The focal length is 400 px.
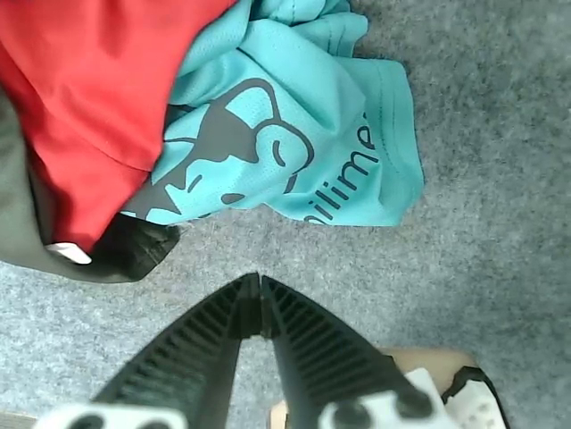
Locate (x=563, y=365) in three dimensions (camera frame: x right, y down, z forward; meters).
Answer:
(0.161, 0.087, 0.231)

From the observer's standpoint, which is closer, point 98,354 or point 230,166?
point 230,166

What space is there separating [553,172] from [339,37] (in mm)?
131

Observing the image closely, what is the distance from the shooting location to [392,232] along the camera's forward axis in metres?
0.219

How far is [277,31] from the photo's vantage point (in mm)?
152

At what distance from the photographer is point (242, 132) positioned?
160mm

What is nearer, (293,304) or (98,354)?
(293,304)

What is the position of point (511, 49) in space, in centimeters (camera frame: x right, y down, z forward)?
(10.9, -7.9, 19.2)

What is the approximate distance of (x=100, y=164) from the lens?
16.3 cm

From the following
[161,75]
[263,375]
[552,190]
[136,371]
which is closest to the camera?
[136,371]

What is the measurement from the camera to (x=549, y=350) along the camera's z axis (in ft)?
0.753

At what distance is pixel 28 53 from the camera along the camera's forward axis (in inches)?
6.06

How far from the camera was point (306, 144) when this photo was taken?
16.1cm

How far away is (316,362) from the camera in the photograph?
0.299 ft

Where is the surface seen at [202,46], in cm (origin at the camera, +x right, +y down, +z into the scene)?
(-3.0, -6.1, 14.7)

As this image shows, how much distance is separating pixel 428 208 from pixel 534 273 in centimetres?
6.9

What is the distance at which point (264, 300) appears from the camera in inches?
4.77

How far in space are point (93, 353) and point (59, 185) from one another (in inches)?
5.30

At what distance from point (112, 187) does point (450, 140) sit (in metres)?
0.161

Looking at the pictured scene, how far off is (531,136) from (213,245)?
17.5 centimetres

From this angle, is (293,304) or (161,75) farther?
(161,75)

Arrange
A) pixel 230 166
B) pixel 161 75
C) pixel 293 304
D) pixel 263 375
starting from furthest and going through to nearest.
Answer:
pixel 263 375 → pixel 230 166 → pixel 161 75 → pixel 293 304
